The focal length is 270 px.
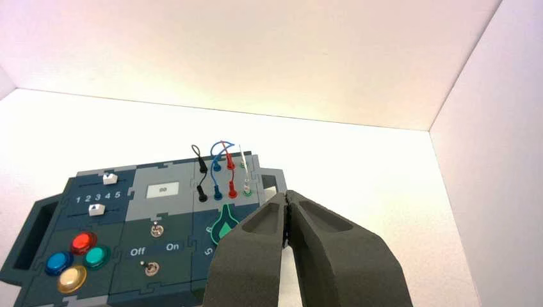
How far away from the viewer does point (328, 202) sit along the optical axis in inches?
20.01

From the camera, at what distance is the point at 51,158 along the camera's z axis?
59.4 cm

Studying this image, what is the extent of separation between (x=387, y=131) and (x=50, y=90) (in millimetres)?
901

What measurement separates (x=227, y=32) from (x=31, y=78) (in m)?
0.59

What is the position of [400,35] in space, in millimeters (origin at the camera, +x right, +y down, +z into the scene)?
(244, -219, 494)

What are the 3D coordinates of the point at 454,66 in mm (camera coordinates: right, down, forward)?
(359, -170, 518)

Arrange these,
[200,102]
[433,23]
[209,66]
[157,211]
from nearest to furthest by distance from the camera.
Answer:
1. [157,211]
2. [433,23]
3. [209,66]
4. [200,102]

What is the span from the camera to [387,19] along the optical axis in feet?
1.58

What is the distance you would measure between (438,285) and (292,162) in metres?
0.32

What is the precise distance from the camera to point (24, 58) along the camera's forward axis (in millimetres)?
688

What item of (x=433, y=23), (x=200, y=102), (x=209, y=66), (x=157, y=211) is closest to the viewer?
(x=157, y=211)

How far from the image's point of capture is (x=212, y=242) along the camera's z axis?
37.3 cm

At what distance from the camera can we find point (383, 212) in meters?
0.49

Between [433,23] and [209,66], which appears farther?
[209,66]

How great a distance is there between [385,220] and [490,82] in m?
0.28

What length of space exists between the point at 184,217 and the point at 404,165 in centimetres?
44.3

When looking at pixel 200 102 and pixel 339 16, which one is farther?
pixel 200 102

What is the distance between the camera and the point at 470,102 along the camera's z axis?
0.48 meters

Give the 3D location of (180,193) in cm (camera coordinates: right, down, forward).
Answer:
(-13.6, 6.1, 42.9)

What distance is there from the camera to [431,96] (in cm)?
56.8

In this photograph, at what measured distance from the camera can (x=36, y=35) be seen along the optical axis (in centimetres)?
63.1

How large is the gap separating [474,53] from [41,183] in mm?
868

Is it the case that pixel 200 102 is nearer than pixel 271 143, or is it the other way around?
pixel 271 143
